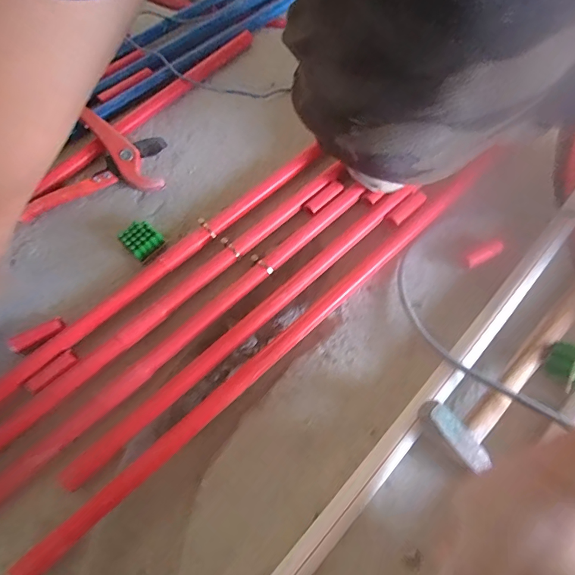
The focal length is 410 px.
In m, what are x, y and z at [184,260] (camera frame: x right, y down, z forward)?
(-0.123, -0.032, 0.482)

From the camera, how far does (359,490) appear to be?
1.217ft

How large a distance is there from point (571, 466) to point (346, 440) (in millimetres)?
190

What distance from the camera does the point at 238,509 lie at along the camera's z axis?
1.270 feet

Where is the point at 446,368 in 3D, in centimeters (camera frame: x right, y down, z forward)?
(16.3, 8.3, 41.9)

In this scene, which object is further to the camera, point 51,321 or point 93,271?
point 93,271

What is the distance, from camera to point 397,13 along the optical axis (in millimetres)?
152

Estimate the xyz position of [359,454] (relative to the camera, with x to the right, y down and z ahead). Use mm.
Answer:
(71, 165, 404)

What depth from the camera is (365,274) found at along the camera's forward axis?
47.3cm

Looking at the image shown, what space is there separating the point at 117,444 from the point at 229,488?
0.117 meters

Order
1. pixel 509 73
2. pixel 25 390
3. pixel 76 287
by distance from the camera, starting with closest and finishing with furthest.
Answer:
pixel 509 73 < pixel 25 390 < pixel 76 287

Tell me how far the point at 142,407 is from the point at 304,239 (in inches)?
10.19

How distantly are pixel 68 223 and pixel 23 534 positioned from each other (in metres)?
0.340

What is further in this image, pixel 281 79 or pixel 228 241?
pixel 281 79

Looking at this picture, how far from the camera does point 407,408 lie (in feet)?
1.335

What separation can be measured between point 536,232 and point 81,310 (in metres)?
0.562

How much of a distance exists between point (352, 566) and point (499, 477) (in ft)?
0.520

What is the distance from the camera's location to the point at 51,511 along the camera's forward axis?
0.387 m

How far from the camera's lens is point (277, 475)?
39.9 cm

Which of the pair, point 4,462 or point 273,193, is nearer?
point 4,462

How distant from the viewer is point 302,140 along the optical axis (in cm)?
57.4

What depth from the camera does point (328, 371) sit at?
0.440 metres

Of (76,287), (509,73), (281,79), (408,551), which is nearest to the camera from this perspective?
(509,73)
